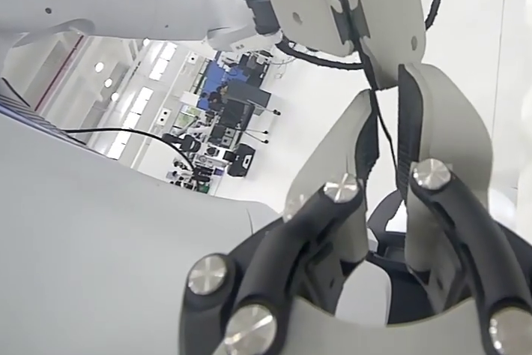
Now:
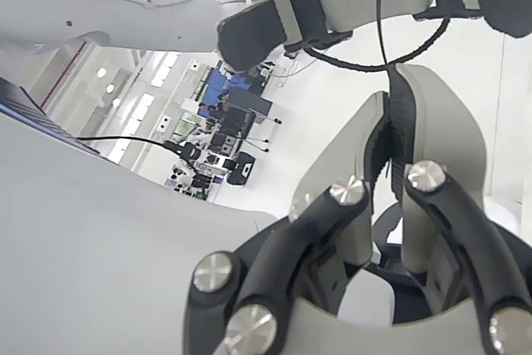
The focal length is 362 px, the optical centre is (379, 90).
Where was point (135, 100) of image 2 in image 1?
[134, 93]
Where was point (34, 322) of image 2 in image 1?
[20, 317]
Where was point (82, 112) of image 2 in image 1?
[81, 107]
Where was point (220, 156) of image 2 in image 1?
[220, 148]
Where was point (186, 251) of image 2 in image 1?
[176, 242]
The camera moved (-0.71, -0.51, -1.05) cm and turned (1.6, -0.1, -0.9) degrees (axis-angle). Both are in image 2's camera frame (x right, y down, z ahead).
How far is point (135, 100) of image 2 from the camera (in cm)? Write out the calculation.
Same point in image 1: (134, 93)
Lens distortion: too large to triangulate
Depth by eye ≈ 457.2 cm
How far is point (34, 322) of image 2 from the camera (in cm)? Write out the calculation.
Same point in image 1: (20, 317)
Lens distortion: too large to triangulate
Depth by eye ≈ 24.3 cm
